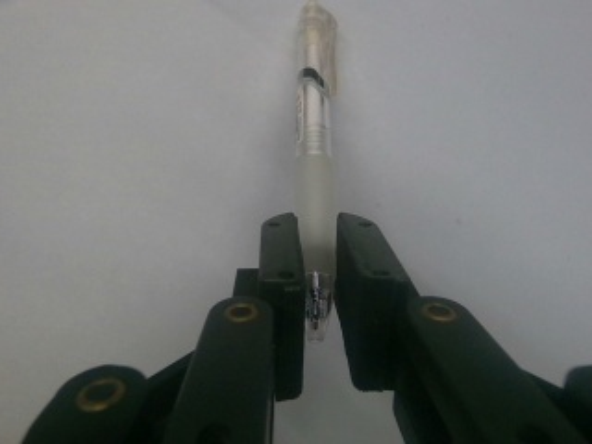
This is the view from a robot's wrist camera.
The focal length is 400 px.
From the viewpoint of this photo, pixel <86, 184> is 15 centimeters away.
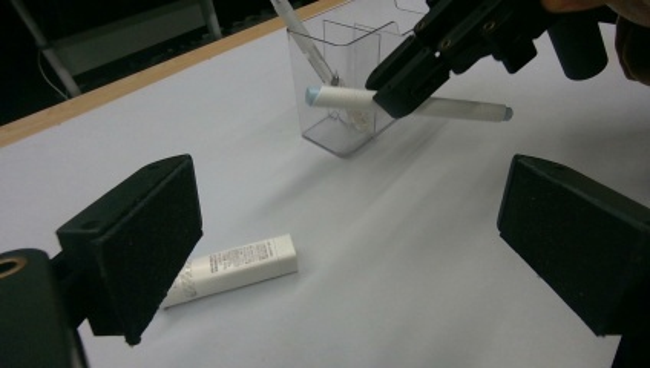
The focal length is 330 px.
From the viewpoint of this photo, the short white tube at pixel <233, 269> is 20 centimeters away.
